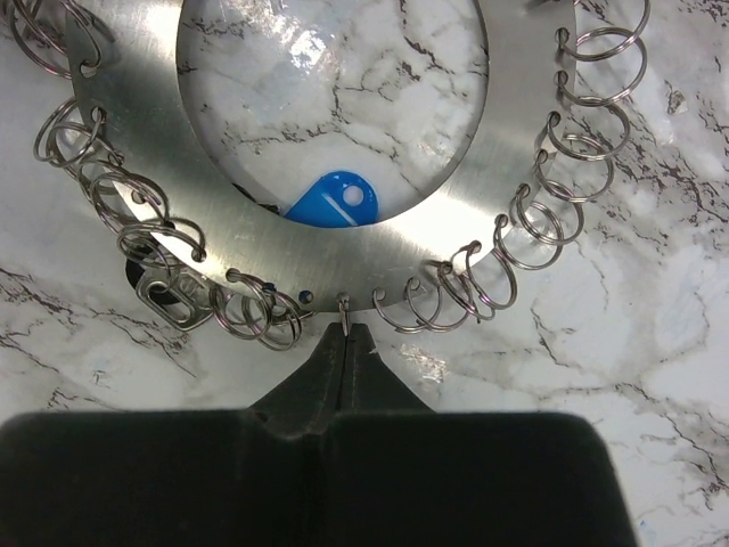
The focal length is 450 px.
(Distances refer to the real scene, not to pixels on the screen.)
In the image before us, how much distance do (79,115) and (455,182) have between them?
111mm

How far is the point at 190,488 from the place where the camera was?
0.031 m

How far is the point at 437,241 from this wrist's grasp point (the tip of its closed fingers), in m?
0.042

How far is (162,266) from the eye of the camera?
0.457 feet

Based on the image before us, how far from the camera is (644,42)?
0.133 meters

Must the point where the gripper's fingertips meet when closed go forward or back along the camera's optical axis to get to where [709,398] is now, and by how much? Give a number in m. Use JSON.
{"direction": "forward", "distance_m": 0.023}

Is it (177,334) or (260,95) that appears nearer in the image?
(260,95)

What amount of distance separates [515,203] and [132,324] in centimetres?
13.1

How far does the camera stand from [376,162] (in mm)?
138

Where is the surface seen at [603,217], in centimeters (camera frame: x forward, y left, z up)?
(14.8, -7.8, 2.0)

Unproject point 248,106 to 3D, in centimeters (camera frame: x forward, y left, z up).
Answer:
(13.1, 3.5, 5.0)

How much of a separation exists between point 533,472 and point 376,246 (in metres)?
0.113

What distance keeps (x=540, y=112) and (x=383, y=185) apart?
0.052 m

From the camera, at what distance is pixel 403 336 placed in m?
0.156

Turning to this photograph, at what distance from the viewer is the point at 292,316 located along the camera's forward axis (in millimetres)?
147

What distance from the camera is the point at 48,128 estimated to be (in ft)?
0.422

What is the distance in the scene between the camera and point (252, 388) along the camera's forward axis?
158mm

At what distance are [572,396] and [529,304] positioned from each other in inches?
1.68

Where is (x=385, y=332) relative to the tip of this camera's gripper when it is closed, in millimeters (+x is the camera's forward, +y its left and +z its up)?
(5, -12, 0)

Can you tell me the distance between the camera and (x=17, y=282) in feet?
0.464

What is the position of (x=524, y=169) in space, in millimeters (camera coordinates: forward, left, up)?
(137, -48, 33)

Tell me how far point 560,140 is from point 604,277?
0.168 feet

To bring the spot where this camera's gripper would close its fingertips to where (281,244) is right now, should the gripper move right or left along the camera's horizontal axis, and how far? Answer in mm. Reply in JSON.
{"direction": "left", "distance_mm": 21}

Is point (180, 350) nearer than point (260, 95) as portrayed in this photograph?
No

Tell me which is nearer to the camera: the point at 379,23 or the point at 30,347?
the point at 379,23
